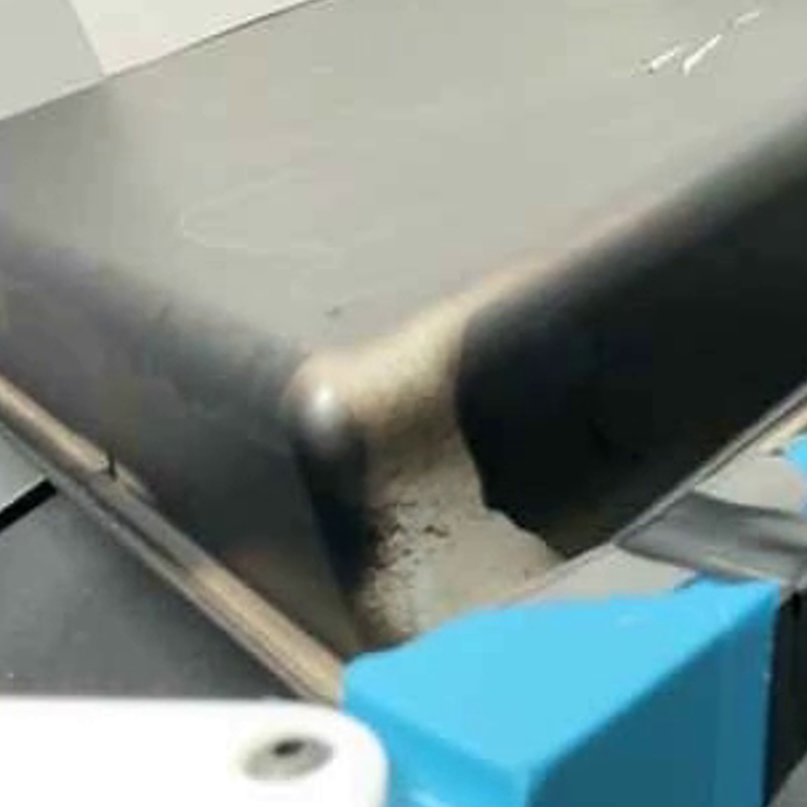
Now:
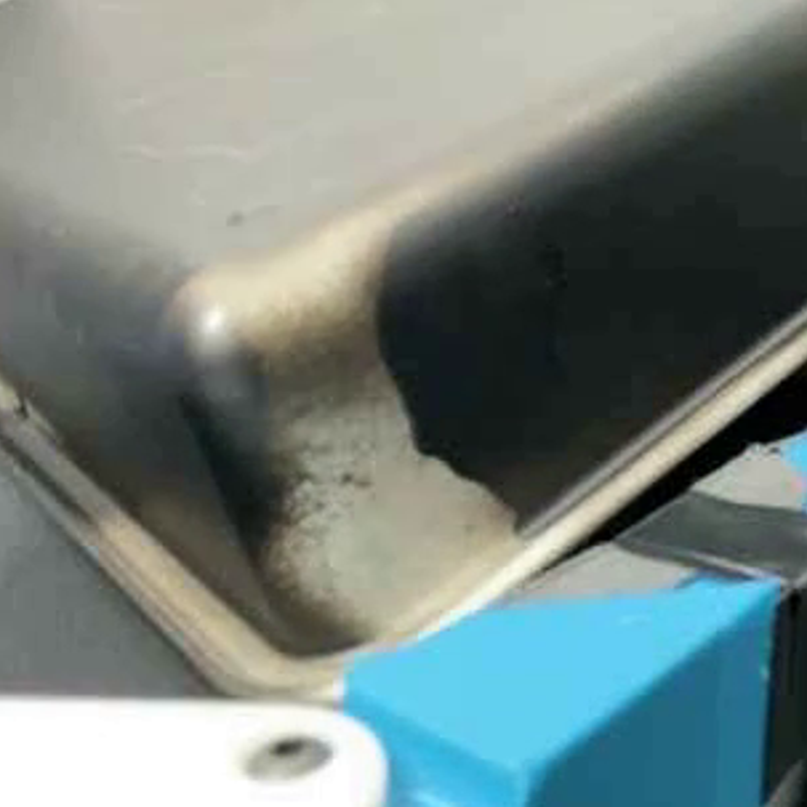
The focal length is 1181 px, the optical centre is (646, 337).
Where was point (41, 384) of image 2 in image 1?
[133, 448]
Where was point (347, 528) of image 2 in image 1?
[428, 571]
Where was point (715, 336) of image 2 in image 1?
[732, 407]
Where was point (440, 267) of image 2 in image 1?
[507, 351]
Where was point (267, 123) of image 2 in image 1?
[346, 223]
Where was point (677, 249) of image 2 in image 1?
[701, 332]
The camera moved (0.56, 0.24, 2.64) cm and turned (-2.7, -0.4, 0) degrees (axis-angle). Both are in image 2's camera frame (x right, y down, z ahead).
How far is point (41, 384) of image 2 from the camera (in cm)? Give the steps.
Match in image 1: (133, 448)
Lens distortion: too large to triangulate
Depth ≈ 18.6 cm
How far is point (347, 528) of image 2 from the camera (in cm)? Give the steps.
Match in image 1: (428, 571)
Lens distortion: small
With the camera's turn undone = (428, 571) rotated by (2.7, 0.4, 0) degrees = (438, 513)
Shift in x = 438 - 347 = 91 px
Pixels from centre = 438 - 646 = -208 px
Depth = (focal length · move right - pixels from centre · move ahead) / shift = (1181 · 0.56 - (-208) · 2.64) / 91 = (661.36 - (-549.12)) / 91 = 1210.48 / 91 = 13.3 cm
